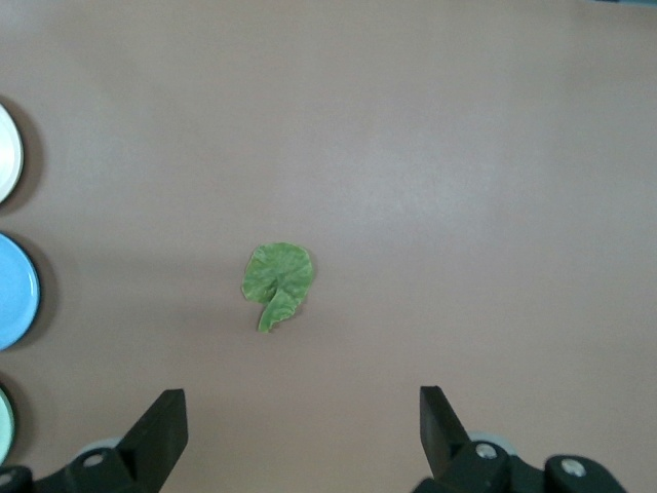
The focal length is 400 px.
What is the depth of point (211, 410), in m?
0.64
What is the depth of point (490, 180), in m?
0.61
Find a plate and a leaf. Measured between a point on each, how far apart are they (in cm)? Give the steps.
Plate: pixel (18, 281), depth ~ 62.4 cm
Leaf: pixel (279, 274), depth ~ 62.5 cm
Difference in the image plane ~ 41.4 cm
Depth difference = 62.5 - 62.4 = 0.1 cm
Distance = sqrt(difference in the image plane**2 + depth difference**2) = sqrt(41.4**2 + 0.1**2) = 41.4 cm
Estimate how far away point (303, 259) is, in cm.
62.3
